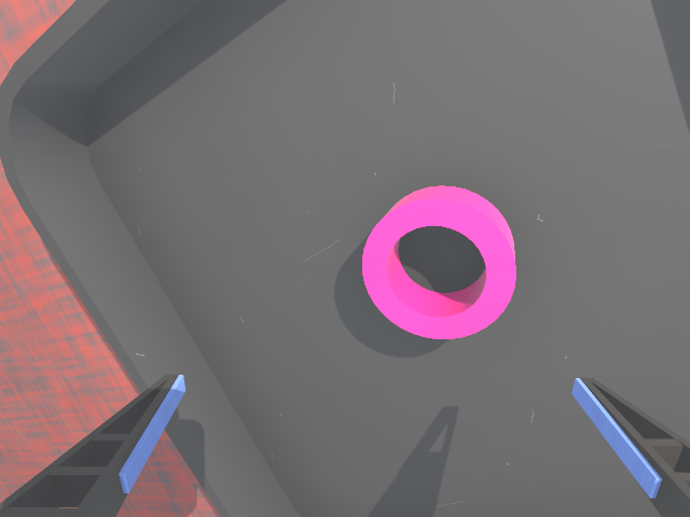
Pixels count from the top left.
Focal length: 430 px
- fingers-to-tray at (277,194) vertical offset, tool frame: Up by 35 millimetres
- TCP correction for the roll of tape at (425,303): Right by 19 millimetres / up by 2 millimetres
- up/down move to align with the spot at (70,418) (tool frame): Down by 126 millimetres
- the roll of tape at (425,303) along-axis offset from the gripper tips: 43 millimetres
